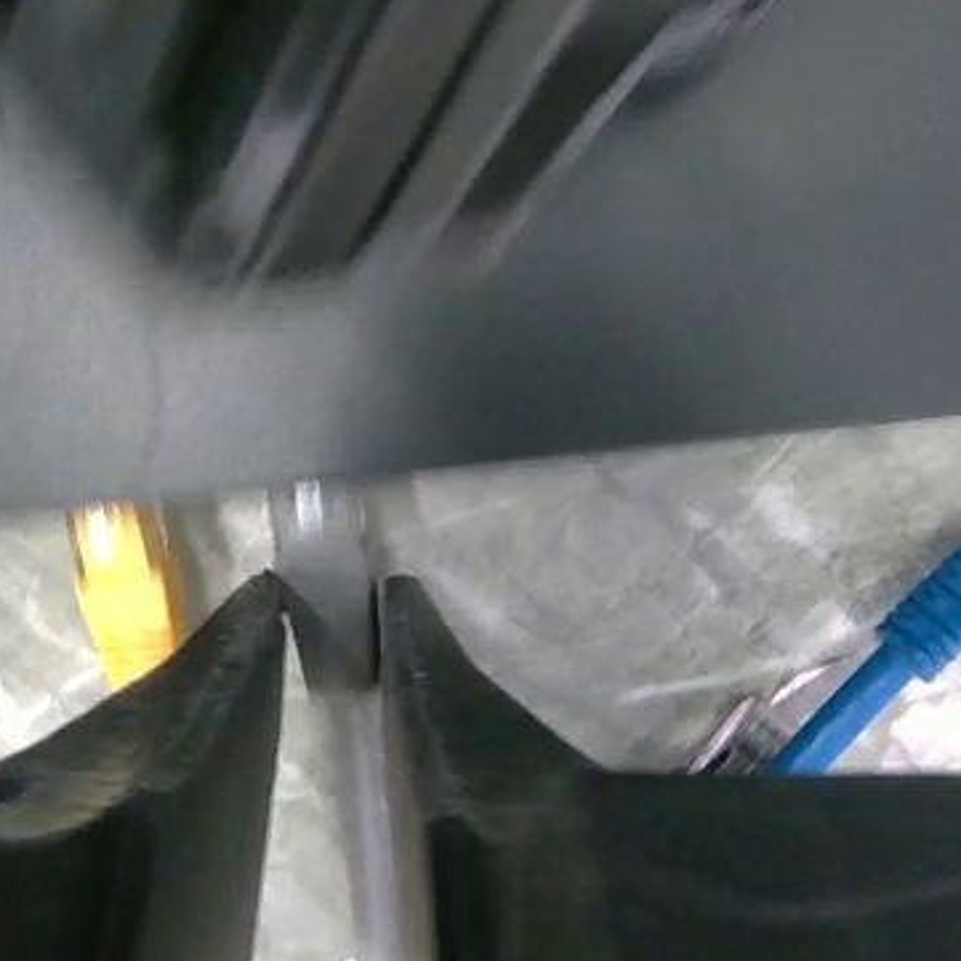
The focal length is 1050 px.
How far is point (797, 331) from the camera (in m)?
0.114
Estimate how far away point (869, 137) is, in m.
0.109
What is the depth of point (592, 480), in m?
0.149
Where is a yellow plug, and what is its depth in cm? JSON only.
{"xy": [129, 589], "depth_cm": 14.5}
